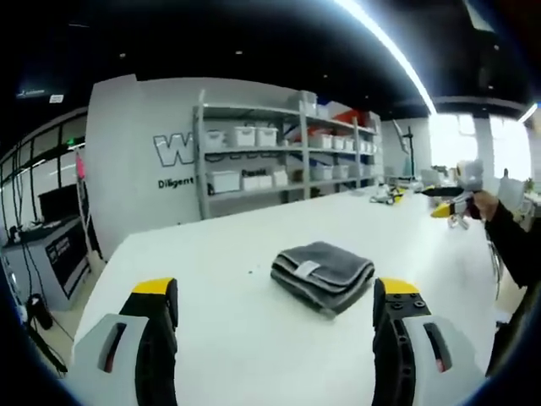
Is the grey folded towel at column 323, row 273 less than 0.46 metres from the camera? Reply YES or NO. YES
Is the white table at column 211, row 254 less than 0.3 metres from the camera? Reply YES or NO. NO
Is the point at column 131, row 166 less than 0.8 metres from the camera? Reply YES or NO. NO
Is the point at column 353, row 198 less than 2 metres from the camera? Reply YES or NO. YES
